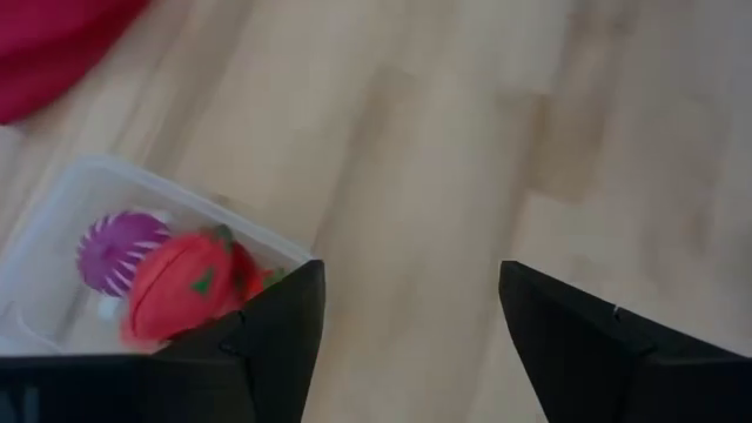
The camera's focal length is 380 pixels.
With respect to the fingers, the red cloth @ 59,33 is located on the left.
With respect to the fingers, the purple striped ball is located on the left.
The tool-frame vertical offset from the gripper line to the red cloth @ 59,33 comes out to 8.4 centimeters up.
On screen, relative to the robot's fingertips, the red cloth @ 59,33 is higher.
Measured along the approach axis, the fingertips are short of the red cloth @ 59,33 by 18.8 centimeters.
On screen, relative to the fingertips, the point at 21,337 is lower.
